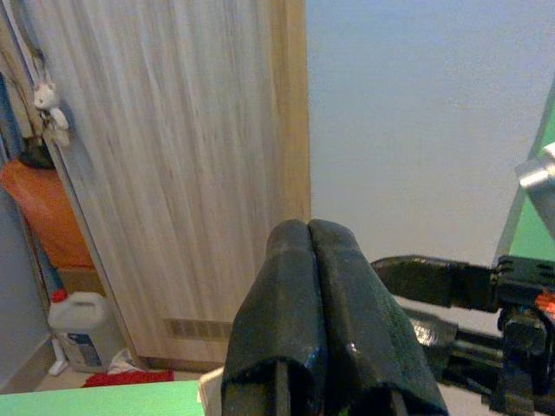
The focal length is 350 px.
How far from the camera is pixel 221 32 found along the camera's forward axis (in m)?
0.59

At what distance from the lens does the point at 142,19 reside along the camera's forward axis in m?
0.60

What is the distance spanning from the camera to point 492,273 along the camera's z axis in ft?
0.55

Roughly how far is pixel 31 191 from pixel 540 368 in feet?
3.46

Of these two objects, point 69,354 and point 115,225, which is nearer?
point 115,225

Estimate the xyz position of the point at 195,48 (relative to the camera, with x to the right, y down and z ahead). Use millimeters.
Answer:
(-147, -277, 609)

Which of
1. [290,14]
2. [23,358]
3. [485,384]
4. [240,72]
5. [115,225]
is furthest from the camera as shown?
[23,358]

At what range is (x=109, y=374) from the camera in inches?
40.72

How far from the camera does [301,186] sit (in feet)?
1.86

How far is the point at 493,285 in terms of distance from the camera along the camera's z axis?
0.17m

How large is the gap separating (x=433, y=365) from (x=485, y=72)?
1.277ft

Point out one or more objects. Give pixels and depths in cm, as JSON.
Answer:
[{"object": "jug", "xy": [82, 329], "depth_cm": 97.4}, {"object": "orange bag", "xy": [39, 209], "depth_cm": 90.5}]

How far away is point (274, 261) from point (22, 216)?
1.14 metres

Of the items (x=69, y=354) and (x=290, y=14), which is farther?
(x=69, y=354)

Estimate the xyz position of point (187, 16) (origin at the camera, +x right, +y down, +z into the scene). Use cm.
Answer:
(-15.5, -32.0, 58.7)

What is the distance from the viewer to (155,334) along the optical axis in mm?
961

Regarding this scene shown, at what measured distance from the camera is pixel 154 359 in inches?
39.96

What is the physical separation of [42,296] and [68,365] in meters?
0.23
